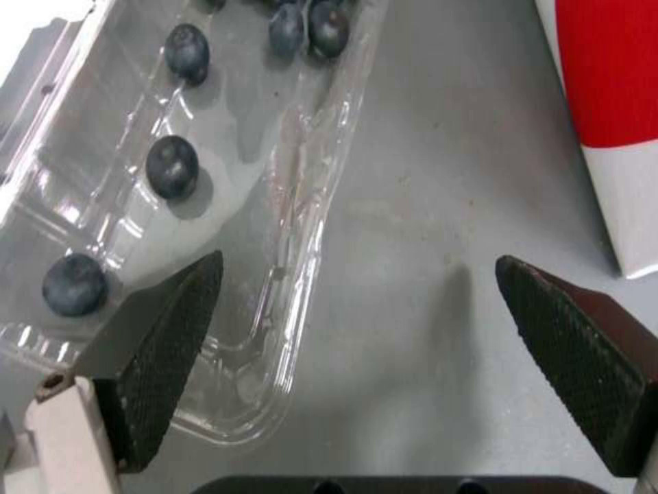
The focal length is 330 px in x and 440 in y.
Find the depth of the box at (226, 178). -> 0.147 m
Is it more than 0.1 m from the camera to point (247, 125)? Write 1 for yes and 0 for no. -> 1
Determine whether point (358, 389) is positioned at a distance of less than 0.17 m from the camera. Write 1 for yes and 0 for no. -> 1
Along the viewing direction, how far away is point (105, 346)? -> 0.076 m
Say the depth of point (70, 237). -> 0.136 m
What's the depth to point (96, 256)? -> 0.134 m
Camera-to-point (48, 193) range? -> 0.139 m
